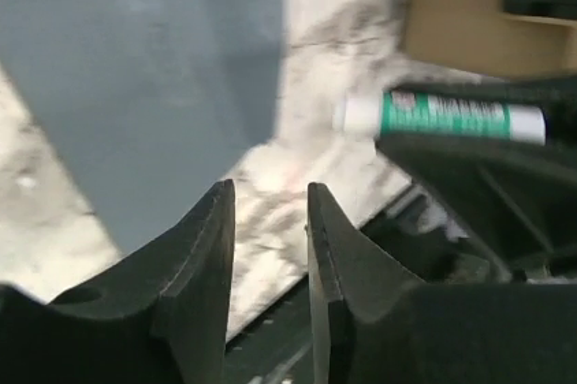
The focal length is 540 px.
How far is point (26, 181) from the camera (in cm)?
23.7
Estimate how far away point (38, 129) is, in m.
0.236
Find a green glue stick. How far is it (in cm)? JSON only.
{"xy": [371, 116], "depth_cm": 20.2}
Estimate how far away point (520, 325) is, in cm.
3.3
